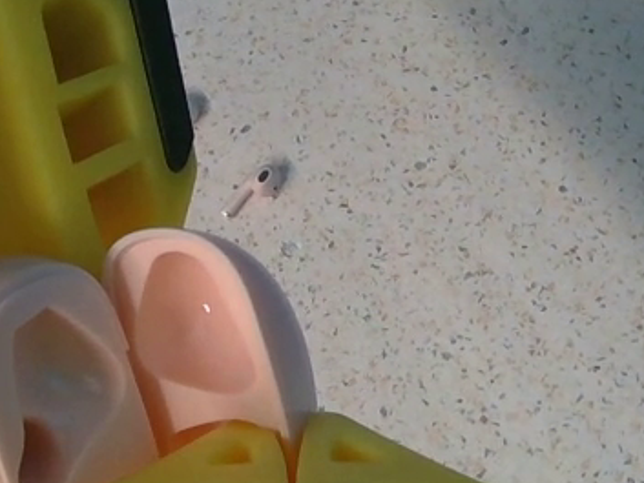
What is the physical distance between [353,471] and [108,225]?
0.153 feet

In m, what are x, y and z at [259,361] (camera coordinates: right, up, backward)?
(-0.007, -0.014, -0.083)

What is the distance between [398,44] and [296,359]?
0.930 ft

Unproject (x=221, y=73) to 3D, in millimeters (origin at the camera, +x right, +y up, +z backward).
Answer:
(-51, 85, -353)

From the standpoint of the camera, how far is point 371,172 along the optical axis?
332 millimetres

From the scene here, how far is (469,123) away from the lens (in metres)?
0.332

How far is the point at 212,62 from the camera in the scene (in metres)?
0.355

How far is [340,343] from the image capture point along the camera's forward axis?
315 millimetres

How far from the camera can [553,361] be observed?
0.304m

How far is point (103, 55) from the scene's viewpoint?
89mm

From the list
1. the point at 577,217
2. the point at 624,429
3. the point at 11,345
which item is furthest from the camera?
the point at 577,217

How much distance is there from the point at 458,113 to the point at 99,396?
0.899 ft

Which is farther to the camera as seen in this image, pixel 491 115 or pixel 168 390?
pixel 491 115

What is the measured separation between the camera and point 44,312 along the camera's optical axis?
3.21 inches

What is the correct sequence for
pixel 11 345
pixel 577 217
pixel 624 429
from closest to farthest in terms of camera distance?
pixel 11 345 < pixel 624 429 < pixel 577 217

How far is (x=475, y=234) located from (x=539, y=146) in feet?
0.165

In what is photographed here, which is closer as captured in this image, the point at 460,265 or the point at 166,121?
the point at 166,121

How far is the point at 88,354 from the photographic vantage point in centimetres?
8.6

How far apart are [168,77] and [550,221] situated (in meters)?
0.251

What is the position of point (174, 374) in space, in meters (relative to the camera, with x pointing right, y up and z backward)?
(-0.018, -0.016, -0.089)

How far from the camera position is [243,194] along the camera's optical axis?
33.4cm

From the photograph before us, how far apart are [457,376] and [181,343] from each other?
234mm

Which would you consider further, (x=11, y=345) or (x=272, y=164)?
(x=272, y=164)
